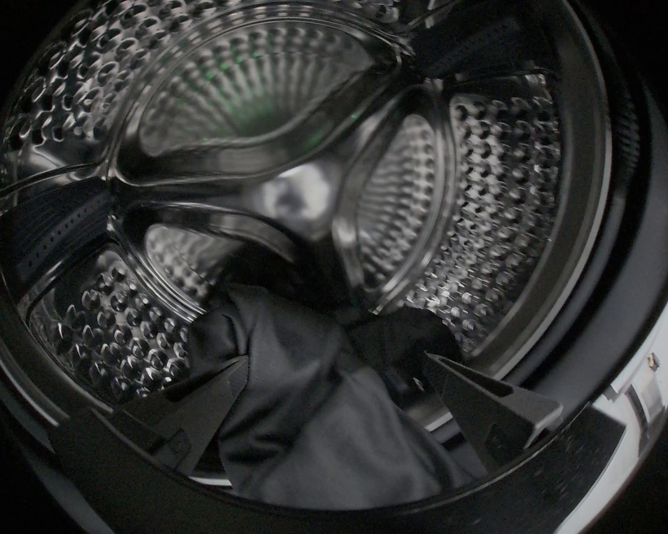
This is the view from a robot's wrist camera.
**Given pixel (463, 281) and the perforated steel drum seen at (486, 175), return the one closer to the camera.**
Should be the perforated steel drum seen at (486, 175).

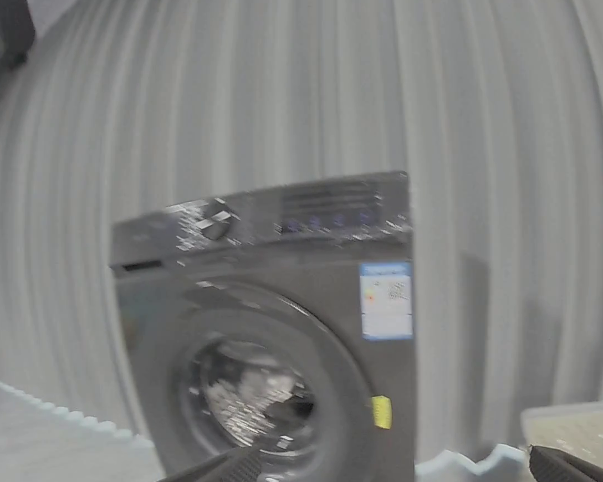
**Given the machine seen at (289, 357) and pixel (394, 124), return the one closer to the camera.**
Should be the machine seen at (289, 357).

